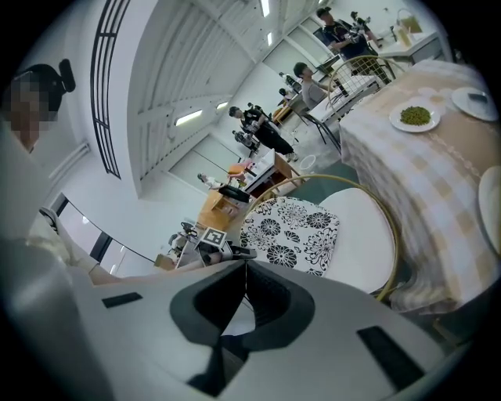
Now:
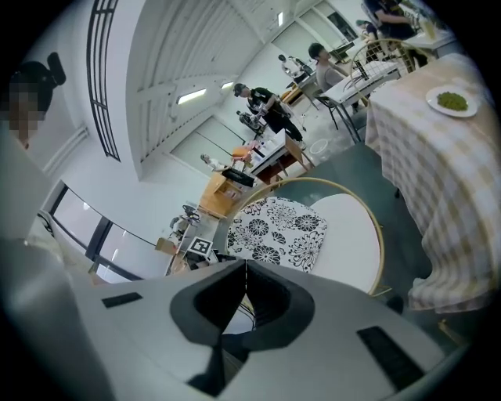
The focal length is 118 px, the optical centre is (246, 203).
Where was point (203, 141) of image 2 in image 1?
[200, 159]
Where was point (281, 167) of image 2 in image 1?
[273, 184]
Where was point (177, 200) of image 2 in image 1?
[175, 217]
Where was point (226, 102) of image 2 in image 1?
[221, 121]
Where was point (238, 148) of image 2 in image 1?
[233, 166]
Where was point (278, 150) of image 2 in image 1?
[268, 169]
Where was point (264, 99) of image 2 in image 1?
[255, 118]
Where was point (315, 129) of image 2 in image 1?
[304, 145]
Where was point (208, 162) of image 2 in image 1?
[205, 181]
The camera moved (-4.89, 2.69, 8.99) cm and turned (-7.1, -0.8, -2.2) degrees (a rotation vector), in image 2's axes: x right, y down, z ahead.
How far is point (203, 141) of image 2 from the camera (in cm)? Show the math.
In image 1: (200, 159)
Lens distortion: too large to triangulate
Depth by eye ≈ 398.9 cm
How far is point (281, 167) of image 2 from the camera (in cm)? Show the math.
In image 1: (273, 184)
Lens distortion: small
Without the rotation = (273, 184) rotated by (7.1, 0.8, 2.2) degrees = (277, 170)
Parallax in x = 277 − 281 = -4 px, too small to triangulate
Depth by eye ≈ 148.0 cm
